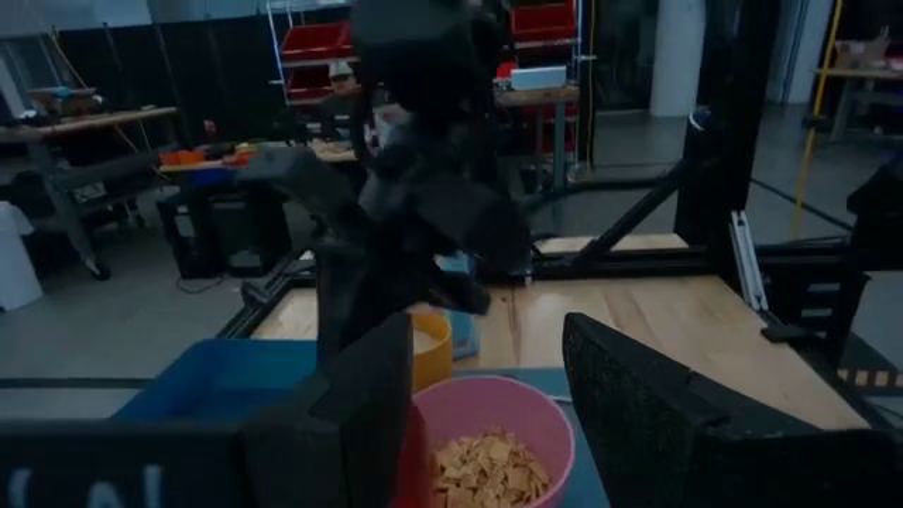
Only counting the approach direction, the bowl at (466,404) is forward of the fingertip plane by 0.263 meters.
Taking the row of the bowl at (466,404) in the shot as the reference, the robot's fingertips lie above it.
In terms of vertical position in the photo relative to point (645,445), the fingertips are further up.
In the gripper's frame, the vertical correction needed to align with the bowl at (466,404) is 0.221 meters down.
